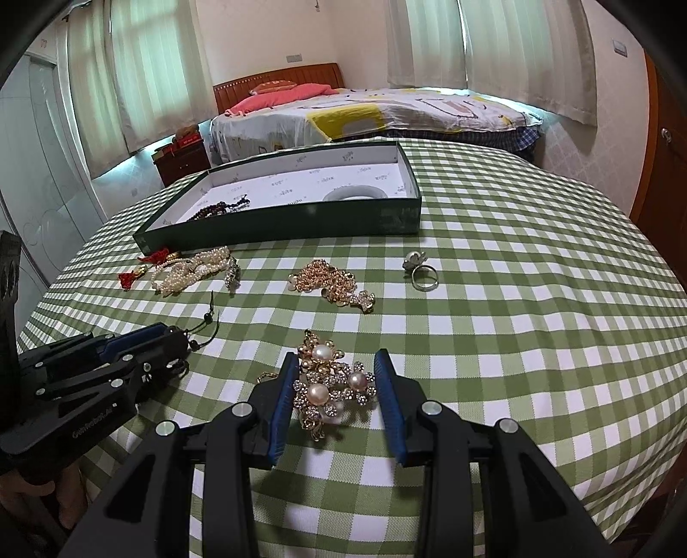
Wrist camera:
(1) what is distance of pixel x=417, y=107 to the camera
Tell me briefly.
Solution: Depth: 69.7 cm.
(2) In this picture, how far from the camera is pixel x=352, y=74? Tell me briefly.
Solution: The depth is 205.4 cm.
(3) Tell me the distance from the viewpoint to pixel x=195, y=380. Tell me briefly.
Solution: Estimated at 14.5 cm.
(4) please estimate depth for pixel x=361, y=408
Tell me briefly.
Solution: I'd estimate 12.1 cm.
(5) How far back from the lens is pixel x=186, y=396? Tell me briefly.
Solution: Close to 13.7 cm.
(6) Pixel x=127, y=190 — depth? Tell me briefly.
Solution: It's about 181.3 cm away.
